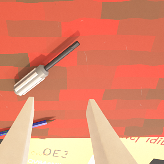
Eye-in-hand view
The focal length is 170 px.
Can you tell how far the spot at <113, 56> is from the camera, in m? Roughly 0.229m from the viewpoint.
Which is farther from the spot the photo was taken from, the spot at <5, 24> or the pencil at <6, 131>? My answer is the pencil at <6, 131>.
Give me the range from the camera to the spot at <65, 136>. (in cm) Around 30.0cm.
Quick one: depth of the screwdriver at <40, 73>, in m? Estimated at 0.209m.
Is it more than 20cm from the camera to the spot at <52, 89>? Yes
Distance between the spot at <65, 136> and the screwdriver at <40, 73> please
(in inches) Looks like 5.6in.
